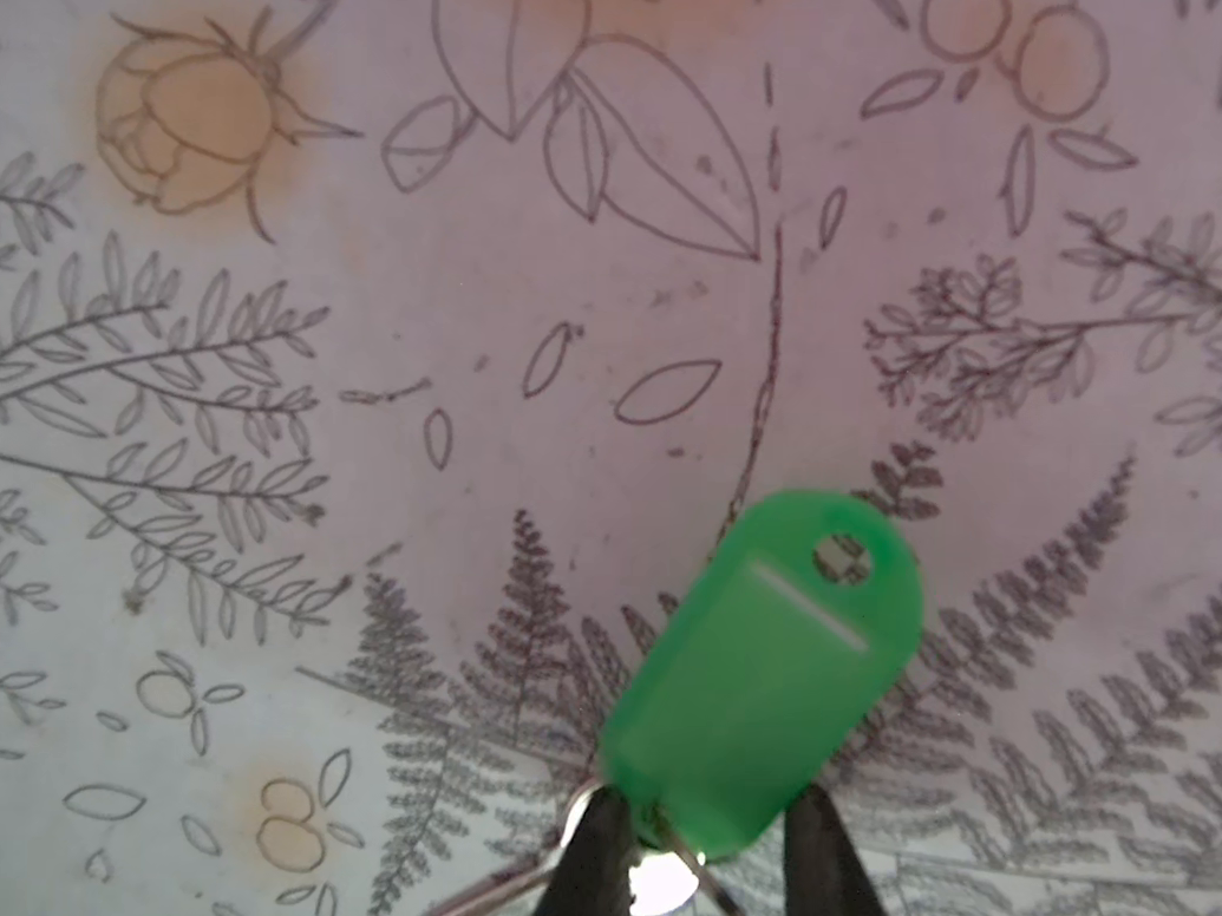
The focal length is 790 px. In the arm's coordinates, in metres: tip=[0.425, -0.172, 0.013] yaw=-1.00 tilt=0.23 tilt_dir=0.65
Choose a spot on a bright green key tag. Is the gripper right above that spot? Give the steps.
Bright green key tag: pixel (781, 652)
Going straight down, the gripper lands at: (704, 835)
Error right in the image ≈ 0.008 m
Error up in the image ≈ 0.027 m
Image right, in the arm's axes = (cos(yaw), sin(yaw)) = (cos(-1.00), sin(-1.00)) = (0.540, -0.841)
Image up, in the arm's axes = (-sin(yaw), cos(yaw)) = (0.841, 0.540)
Move = error right * image right + error up * image up = 0.008 * (0.540, -0.841) + 0.027 * (0.841, 0.540) = (0.027, 0.008) m
New position = tip + move = (0.425, -0.172) + (0.027, 0.008) = (0.452, -0.164) m
Length of the move = sqrt(0.027^2 + 0.008^2) = 0.028 m
Lined up (within 0.02 m)? 0.028 >= 0.02, so no
